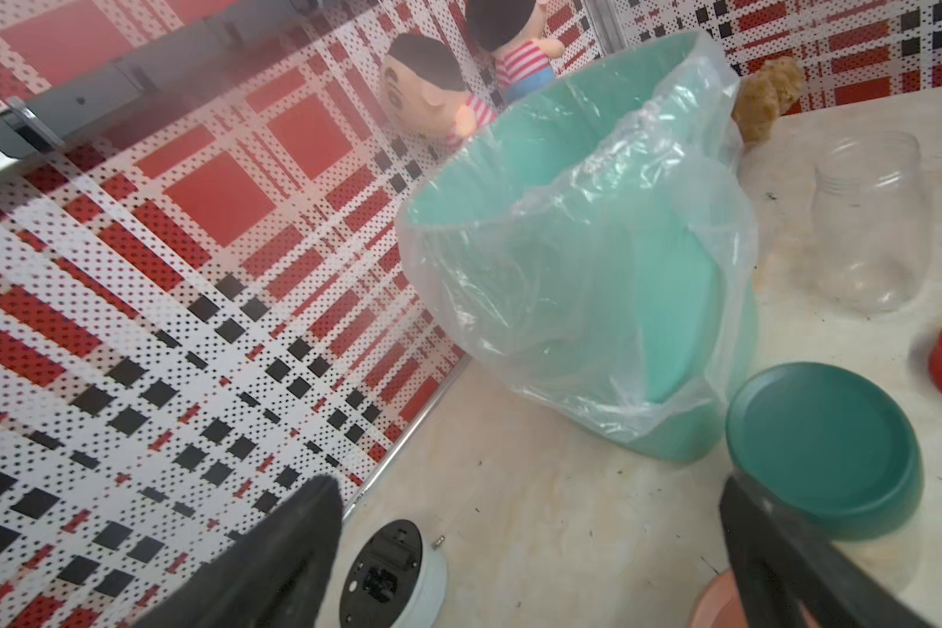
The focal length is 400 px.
The range from the camera to the teal bin is 0.181 metres.
The teal bin is approximately 0.223 metres in width.
Taking depth into account, the teal bin located at <577, 236> and the jar located at <872, 211> are 0.261 metres apart.
